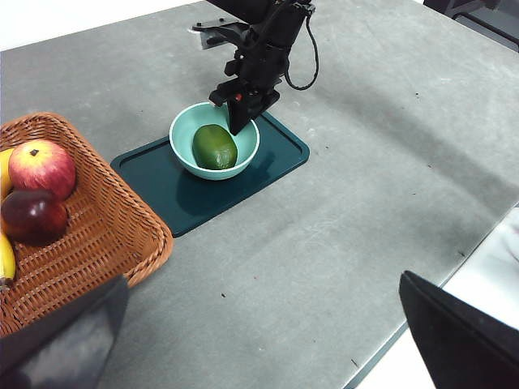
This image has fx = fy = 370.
sideways move to the avocado at <215, 146>: Left by 6.9 cm
